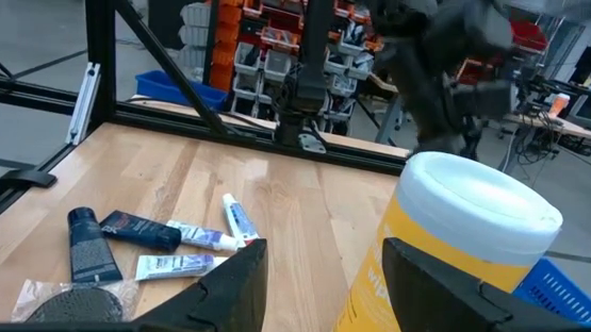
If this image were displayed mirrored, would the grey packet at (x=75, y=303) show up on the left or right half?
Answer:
right
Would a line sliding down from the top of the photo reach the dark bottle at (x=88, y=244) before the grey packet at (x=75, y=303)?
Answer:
yes
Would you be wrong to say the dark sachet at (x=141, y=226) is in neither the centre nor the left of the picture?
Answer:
yes
